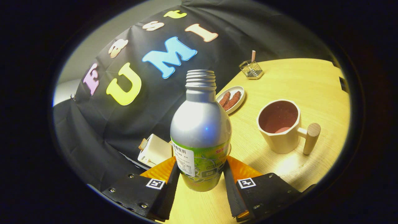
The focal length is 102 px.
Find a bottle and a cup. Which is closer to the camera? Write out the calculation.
Bottle: pixel (200, 130), depth ≈ 8.1 cm
Cup: pixel (285, 126), depth ≈ 18.2 cm
Compare the depths: 8.1 < 18.2
Closer to the camera: bottle
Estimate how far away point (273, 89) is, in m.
0.333
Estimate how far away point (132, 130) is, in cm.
65.3
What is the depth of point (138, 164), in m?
0.719
